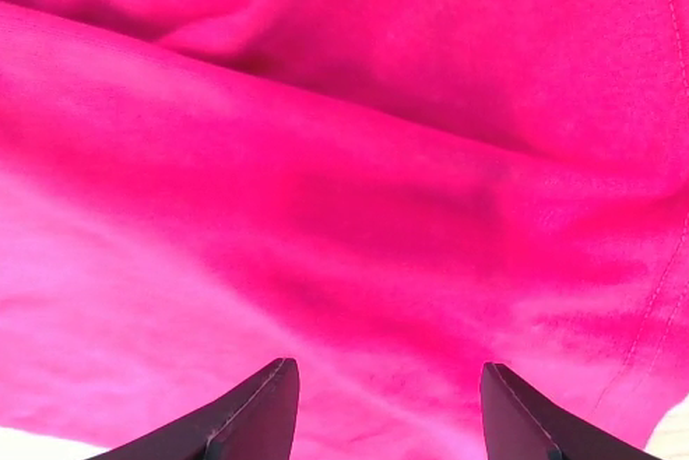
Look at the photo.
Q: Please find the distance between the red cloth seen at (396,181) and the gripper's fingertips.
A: 54 mm.
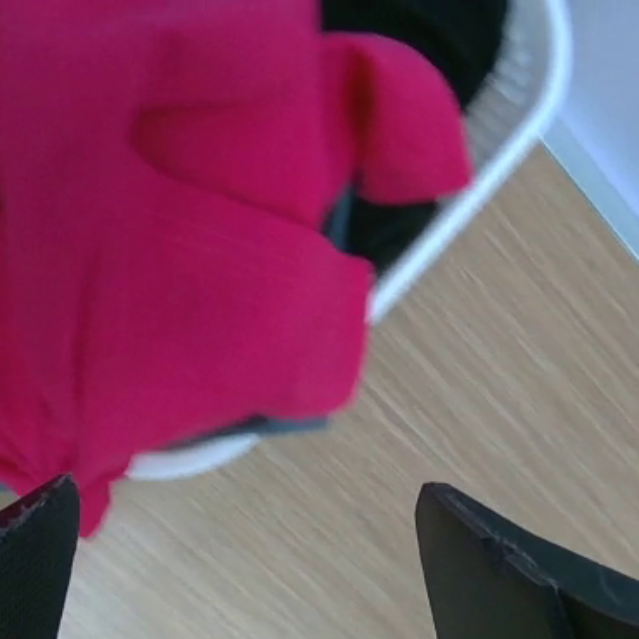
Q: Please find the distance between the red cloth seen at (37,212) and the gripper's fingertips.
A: 107 mm.
